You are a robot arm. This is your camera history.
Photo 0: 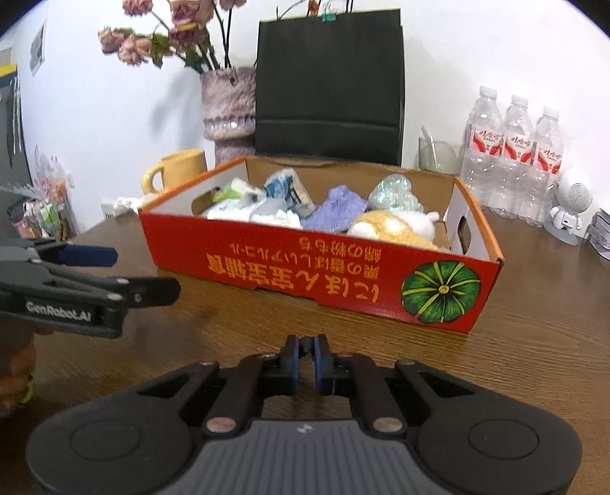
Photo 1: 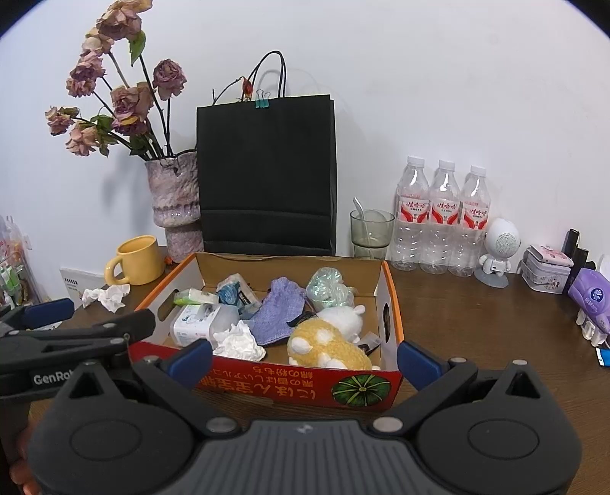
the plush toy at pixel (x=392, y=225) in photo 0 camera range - 23 centimetres
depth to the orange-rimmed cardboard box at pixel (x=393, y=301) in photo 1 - 34 centimetres
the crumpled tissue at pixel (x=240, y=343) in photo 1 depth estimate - 33 centimetres
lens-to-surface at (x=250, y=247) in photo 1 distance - 53 centimetres
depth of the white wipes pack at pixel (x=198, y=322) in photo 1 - 35 centimetres
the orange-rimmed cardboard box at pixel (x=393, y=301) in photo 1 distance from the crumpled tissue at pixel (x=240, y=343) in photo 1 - 19 centimetres
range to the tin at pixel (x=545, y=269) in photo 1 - 44 centimetres
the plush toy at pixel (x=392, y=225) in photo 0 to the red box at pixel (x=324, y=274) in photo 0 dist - 8 centimetres
